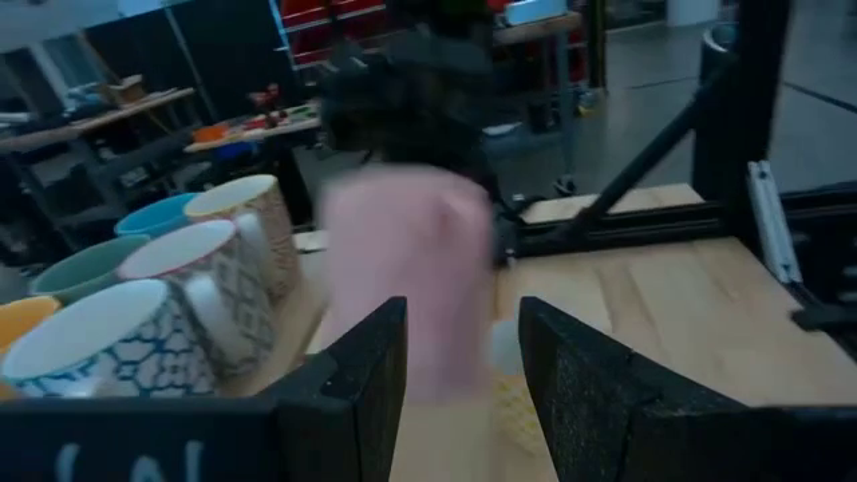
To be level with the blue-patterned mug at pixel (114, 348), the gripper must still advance 91 mm.
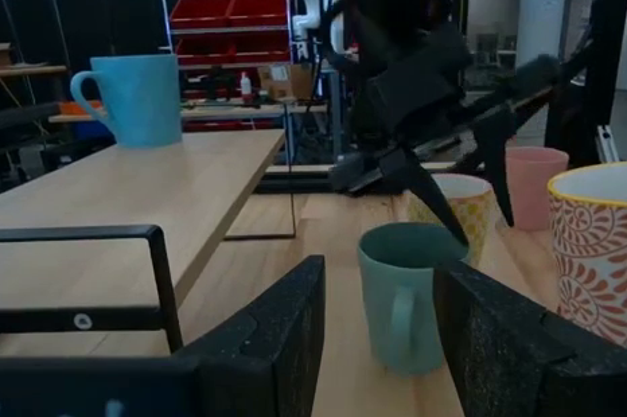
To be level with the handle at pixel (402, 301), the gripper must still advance 150 mm.
